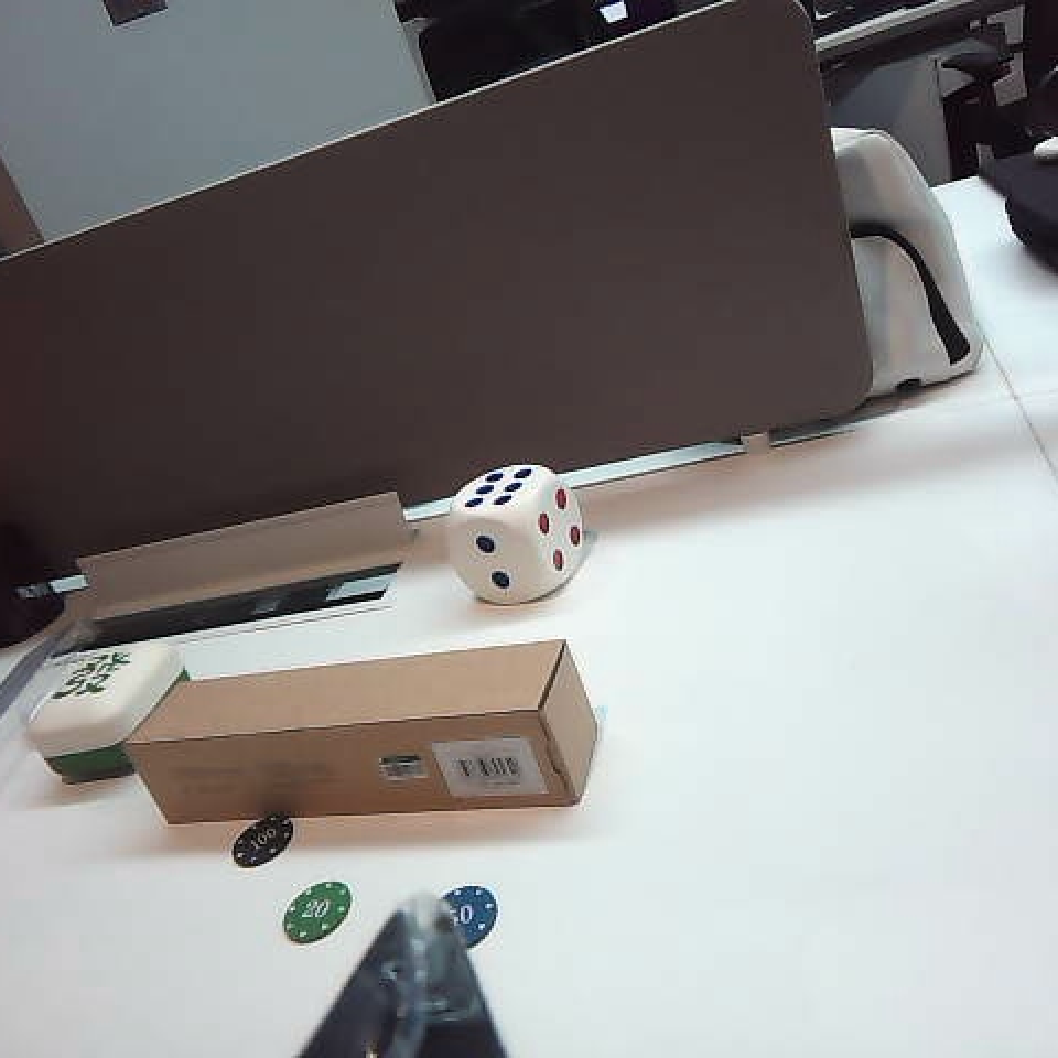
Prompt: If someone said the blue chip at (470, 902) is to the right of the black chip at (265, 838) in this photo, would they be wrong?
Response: no

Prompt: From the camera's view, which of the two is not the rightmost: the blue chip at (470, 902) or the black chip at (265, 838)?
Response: the black chip

